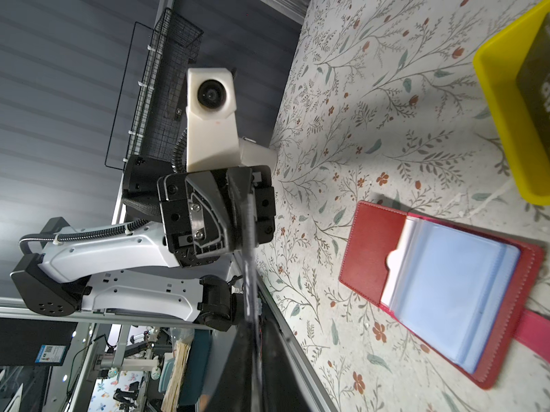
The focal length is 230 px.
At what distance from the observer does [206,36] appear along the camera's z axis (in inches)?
24.93

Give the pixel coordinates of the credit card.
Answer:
[249,250]

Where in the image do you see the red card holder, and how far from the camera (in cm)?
(438, 285), 21.8 cm

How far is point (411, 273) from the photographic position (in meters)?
0.243

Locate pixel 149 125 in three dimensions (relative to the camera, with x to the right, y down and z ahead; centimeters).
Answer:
(-34.9, -20.8, 61.4)

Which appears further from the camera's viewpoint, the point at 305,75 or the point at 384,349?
the point at 305,75

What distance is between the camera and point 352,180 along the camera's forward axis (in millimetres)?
354

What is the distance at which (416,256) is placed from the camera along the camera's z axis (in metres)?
0.242

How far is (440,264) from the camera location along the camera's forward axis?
0.725 ft

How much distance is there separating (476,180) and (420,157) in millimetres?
61

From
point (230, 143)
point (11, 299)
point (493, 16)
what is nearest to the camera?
point (230, 143)

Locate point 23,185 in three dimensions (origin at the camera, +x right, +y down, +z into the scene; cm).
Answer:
(-65.1, -4.9, 55.0)

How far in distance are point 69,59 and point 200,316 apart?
656 millimetres

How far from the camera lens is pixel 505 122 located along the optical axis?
17.4 cm

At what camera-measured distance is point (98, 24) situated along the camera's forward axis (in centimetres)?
53.7

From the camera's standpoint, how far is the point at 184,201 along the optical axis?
17.2cm

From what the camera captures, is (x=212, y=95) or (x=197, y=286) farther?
(x=197, y=286)

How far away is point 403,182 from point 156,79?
633mm

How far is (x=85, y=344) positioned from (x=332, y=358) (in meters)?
0.838
